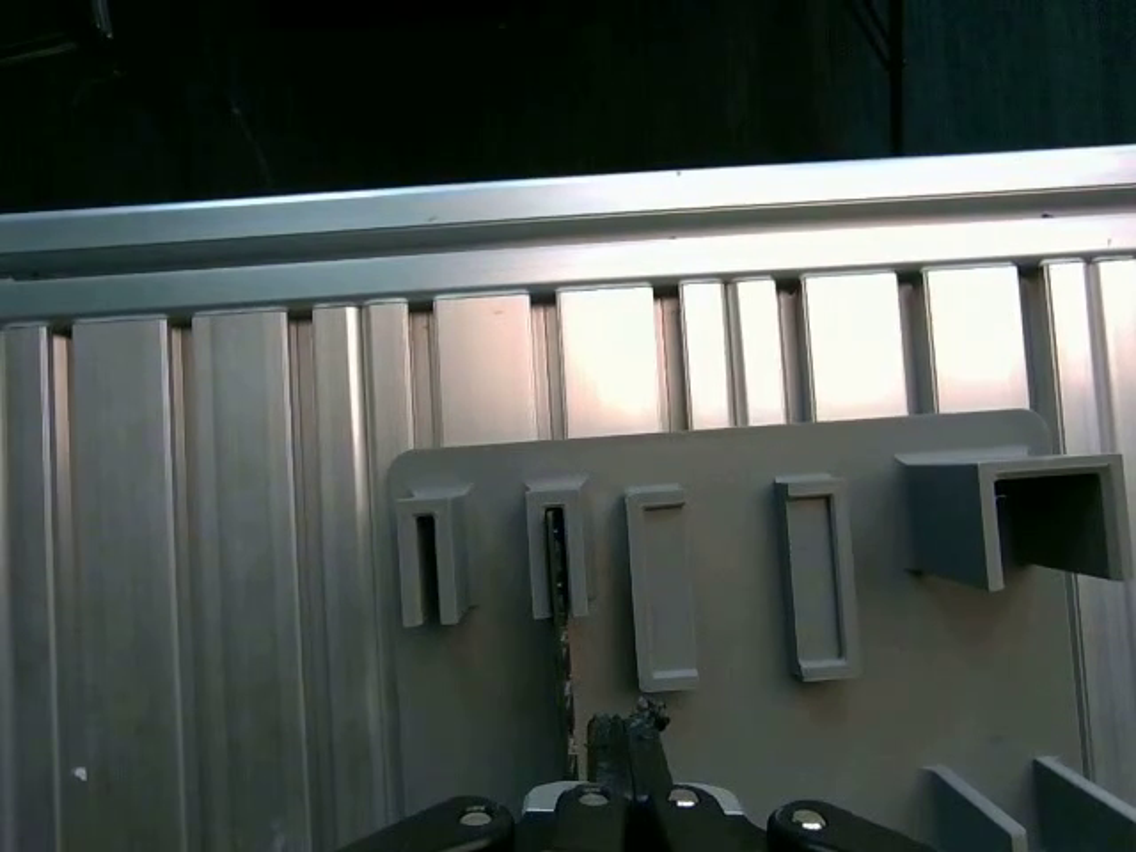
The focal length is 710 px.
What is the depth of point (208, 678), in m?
0.221
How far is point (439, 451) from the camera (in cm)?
21.8
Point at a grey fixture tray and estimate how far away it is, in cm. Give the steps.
Location: (838, 599)
Edge pixels: (403, 630), (1072, 630)
Span in the image = 1072 - 403 = 669 px
Real span ≈ 20.8 cm
Depth = focal length * real span / span in the image = 710 * 20.8 / 669 = 22.1 cm
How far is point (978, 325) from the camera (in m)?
0.226
